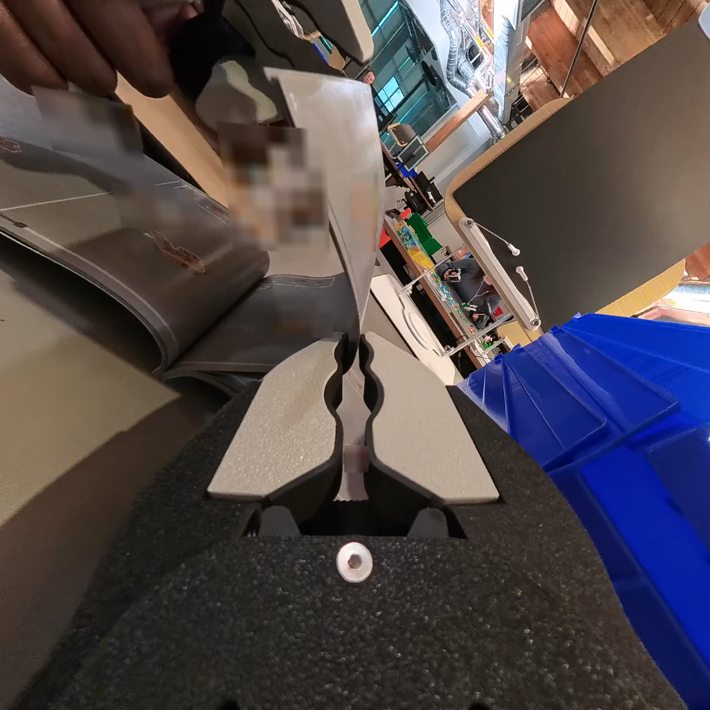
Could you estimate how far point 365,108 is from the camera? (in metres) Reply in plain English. The z-distance from the camera to point 365,108 is 0.108 m.
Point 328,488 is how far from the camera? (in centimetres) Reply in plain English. In camera coordinates, point 328,488 has a depth of 7.3 cm.
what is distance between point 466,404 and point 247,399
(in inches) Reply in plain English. The actual distance between point 466,404 and point 247,399 is close to 2.6 in.
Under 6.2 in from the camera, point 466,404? Yep.
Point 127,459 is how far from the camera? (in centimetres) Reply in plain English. Relative to the camera, point 127,459 sits at a depth of 12.0 cm.
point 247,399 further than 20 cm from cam Nope.
